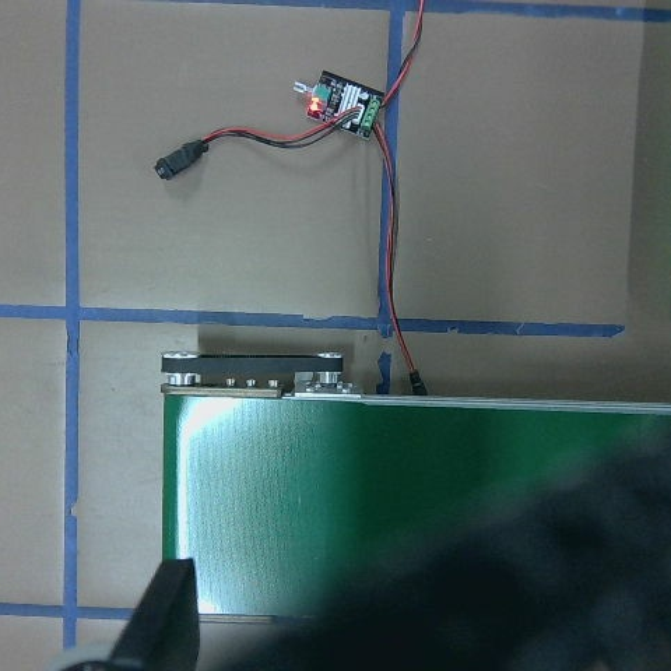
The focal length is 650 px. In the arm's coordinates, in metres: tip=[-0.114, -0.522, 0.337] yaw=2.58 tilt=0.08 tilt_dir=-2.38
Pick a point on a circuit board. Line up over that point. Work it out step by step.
Circuit board: pixel (348, 99)
Spot straight below the gripper: (352, 410)
Error right in the image ≈ 0.004 m
Error up in the image ≈ 0.223 m
Image right, in the arm's axes = (cos(yaw), sin(yaw)) = (cos(2.58), sin(2.58)) = (-0.846, 0.533)
Image up, in the arm's axes = (-sin(yaw), cos(yaw)) = (-0.533, -0.846)
Move = error right × image right + error up × image up = 0.004 × (-0.846, 0.533) + 0.223 × (-0.533, -0.846) = (-0.122, -0.187) m
New position = tip + move = (-0.114, -0.522) + (-0.122, -0.187) = (-0.236, -0.709) m
Distance to move = √((-0.122)² + (-0.187)²) = 0.223 m
Lined up already (within 0.02 m)? 0.223 ≥ 0.02, so no
